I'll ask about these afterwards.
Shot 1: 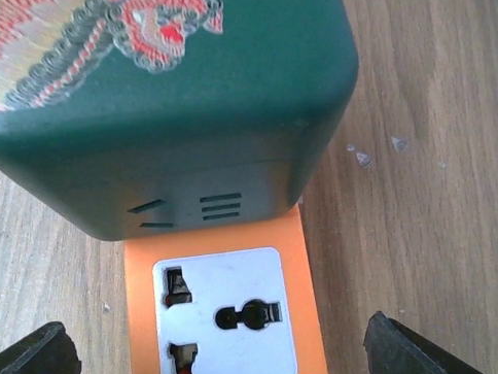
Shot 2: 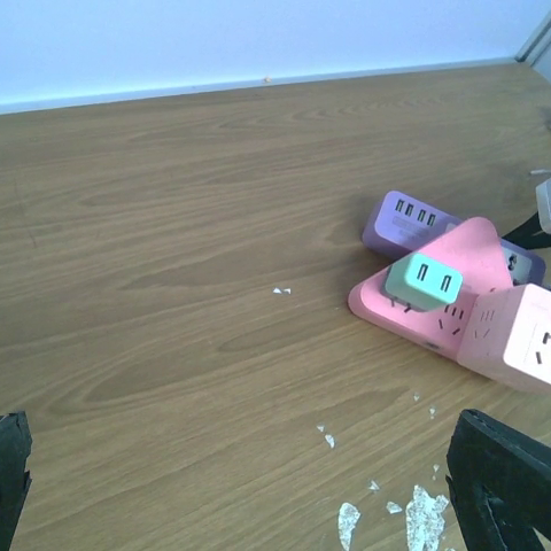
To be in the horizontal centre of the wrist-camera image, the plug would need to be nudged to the left.
